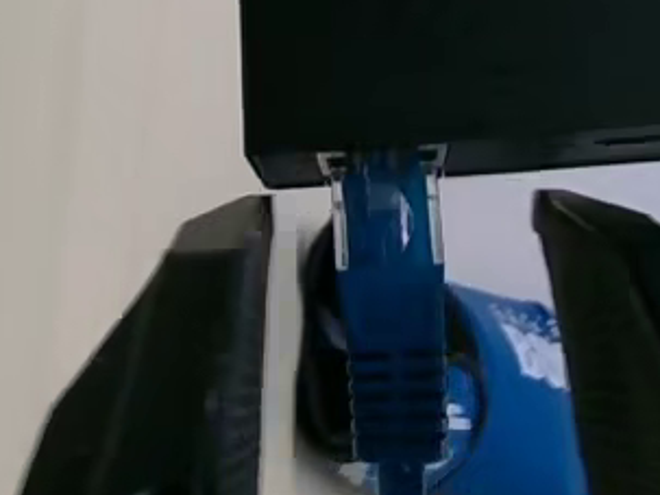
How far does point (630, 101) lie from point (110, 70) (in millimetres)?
275

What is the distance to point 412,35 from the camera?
0.10 metres

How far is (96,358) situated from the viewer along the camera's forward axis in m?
0.07

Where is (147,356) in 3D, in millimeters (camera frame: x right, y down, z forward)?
(-15, 9, 70)

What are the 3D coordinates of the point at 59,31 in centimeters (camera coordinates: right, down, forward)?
(-10.0, -8.0, 31.1)

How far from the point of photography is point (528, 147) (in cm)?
10.2

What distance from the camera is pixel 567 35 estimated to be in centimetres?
9.8

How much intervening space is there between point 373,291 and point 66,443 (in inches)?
1.76

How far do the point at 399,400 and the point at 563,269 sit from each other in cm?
2.7

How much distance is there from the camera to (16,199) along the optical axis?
0.28m

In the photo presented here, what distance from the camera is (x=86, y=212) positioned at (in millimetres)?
311

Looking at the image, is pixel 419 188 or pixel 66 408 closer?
pixel 66 408

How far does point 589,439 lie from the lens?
0.09 m

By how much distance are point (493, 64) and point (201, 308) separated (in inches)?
1.87

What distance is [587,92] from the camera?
98 millimetres

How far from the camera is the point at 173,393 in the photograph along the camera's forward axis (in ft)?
0.22

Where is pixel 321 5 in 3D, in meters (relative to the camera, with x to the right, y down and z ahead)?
(-0.001, -0.029, 0.101)

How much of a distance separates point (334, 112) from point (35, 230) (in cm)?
20.9

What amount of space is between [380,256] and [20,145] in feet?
0.71
